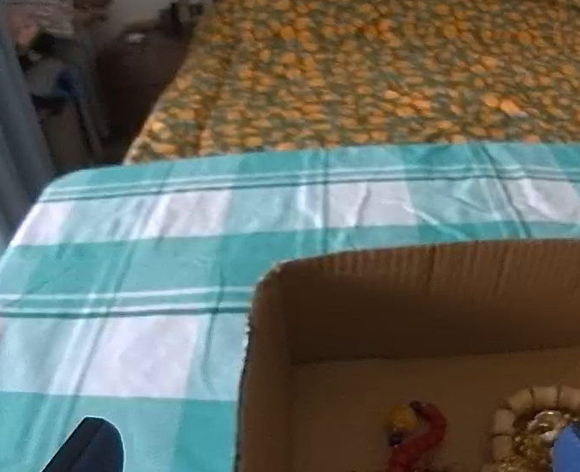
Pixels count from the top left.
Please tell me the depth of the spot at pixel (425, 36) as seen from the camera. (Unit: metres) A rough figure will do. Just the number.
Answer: 1.7
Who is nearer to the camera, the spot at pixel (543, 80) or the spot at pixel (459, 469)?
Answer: spot at pixel (459, 469)
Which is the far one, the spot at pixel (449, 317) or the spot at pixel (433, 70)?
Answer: spot at pixel (433, 70)
